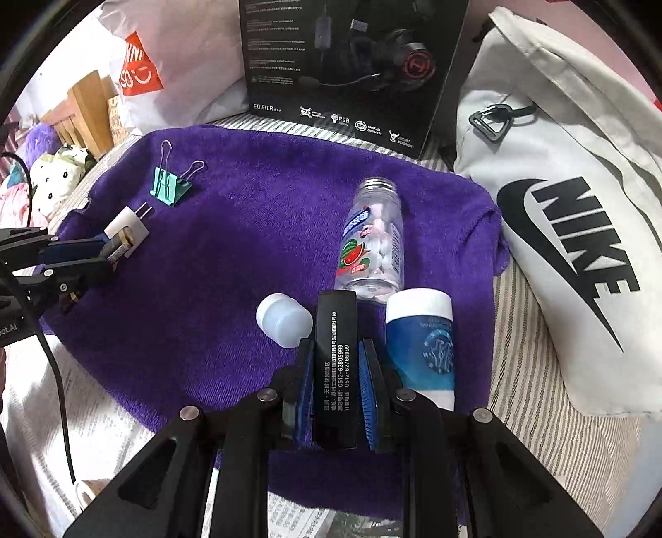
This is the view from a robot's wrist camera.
| depth reading for the teal binder clip at pixel x=169, y=186 | 17 cm |
| range to the white USB lamp at pixel x=284, y=319 | 12 cm |
| the point at x=389, y=170 camera distance | 17 cm |
| the point at x=321, y=70 depth estimate | 18 cm |
